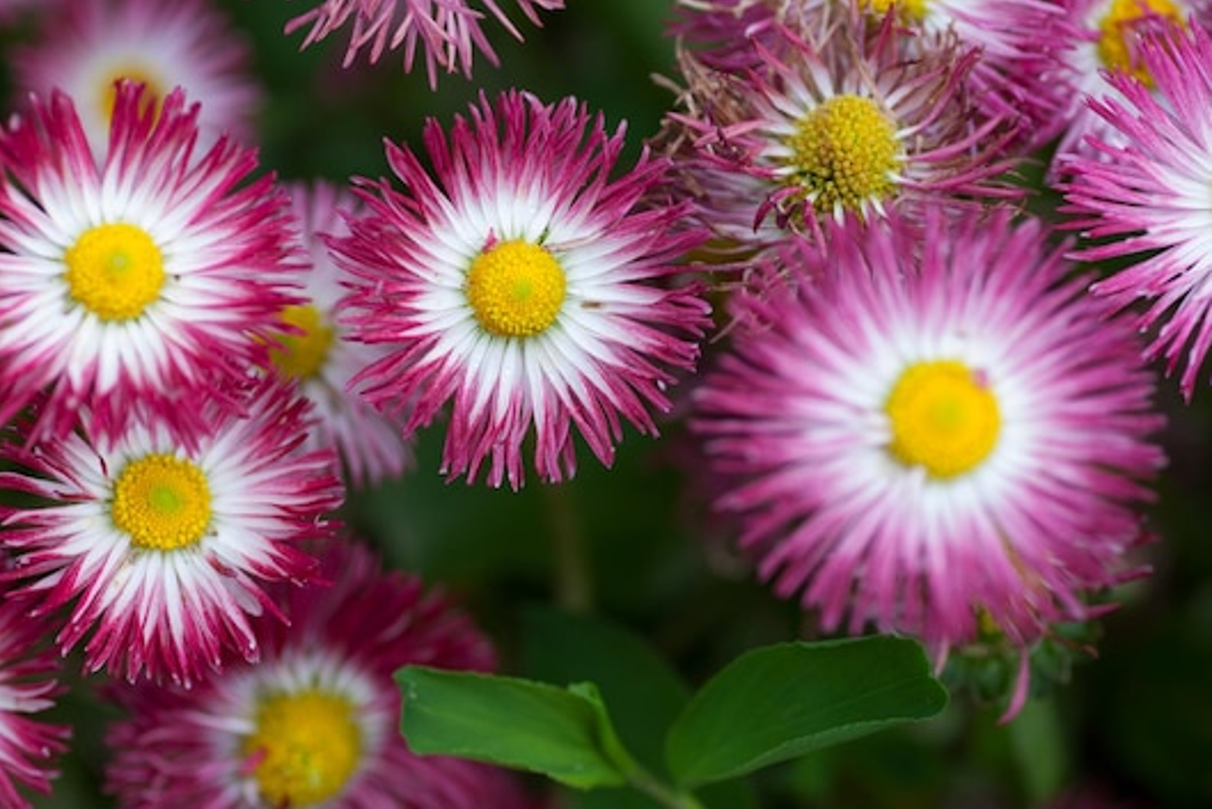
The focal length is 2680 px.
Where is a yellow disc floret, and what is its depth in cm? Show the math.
Position in the image: (846, 154)
Edge pixels: (837, 207), (853, 97)
Size in the image = sqrt((853 - 837)**2 + (207 - 97)**2) = 111 px
Actual size ~ 1.1 cm
Depth = focal length * actual size / size in the image = 2680 * 1.1 / 111 = 26.6 cm
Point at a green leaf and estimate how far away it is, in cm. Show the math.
Position in the image: (800, 704)
Edge pixels: (667, 743), (926, 665)
Size in the image = sqrt((926 - 667)**2 + (743 - 665)**2) = 270 px
Actual size ~ 2.6 cm
Depth = focal length * actual size / size in the image = 2680 * 2.6 / 270 = 25.8 cm
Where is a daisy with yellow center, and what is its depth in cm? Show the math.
Position in the image: (933, 429)
Edge pixels: (732, 305), (1130, 567)
Size in the image = sqrt((1130 - 732)**2 + (567 - 305)**2) = 476 px
Actual size ~ 4.3 cm
Depth = focal length * actual size / size in the image = 2680 * 4.3 / 476 = 24.2 cm
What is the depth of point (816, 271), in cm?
24.2
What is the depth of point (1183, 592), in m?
0.353
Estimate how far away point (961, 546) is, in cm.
23.7
